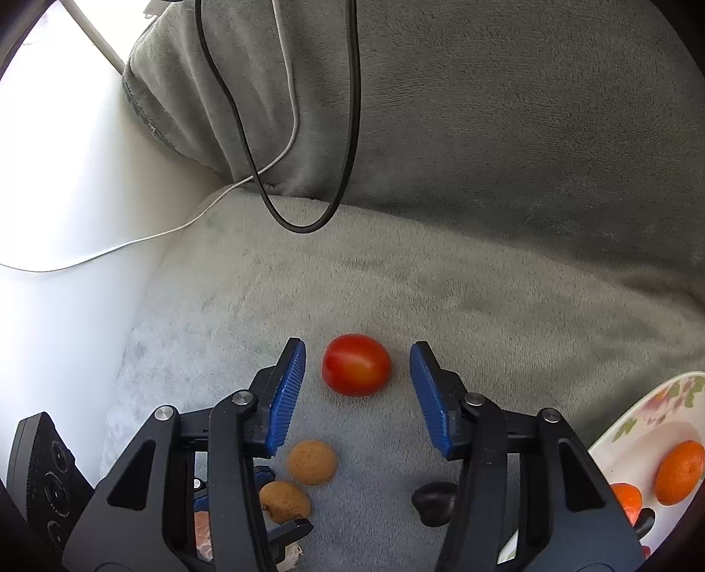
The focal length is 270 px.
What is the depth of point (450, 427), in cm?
6.6
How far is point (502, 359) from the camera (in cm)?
11.2
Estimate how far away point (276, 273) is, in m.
0.184
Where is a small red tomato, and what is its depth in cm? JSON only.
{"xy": [356, 368], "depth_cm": 11.7}
